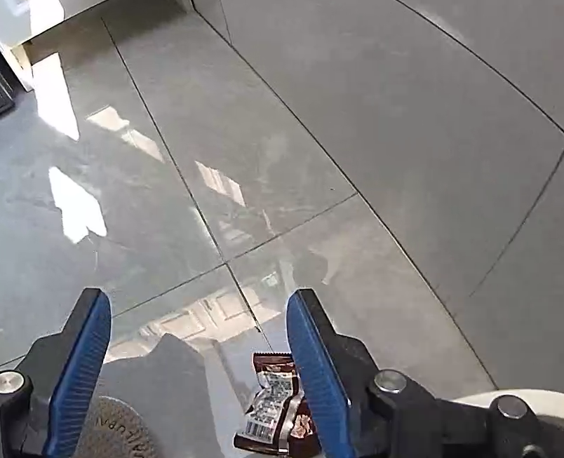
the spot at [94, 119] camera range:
703 mm
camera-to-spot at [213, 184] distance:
608 mm
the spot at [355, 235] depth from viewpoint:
546 mm
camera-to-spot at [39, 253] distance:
571 mm
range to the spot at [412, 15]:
283 mm
